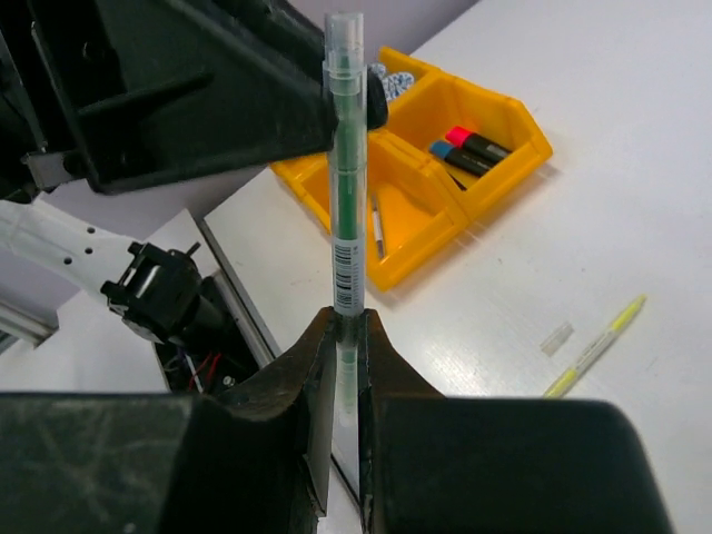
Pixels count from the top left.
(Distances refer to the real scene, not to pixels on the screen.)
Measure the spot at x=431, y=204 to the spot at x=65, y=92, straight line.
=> approx. 15.9 inches
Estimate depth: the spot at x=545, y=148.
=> approx. 18.2 inches
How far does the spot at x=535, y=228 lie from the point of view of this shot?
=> approx. 17.8 inches
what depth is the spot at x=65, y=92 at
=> approx. 4.8 inches
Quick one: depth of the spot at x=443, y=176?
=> approx. 17.6 inches
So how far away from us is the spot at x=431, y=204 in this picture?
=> approx. 19.4 inches
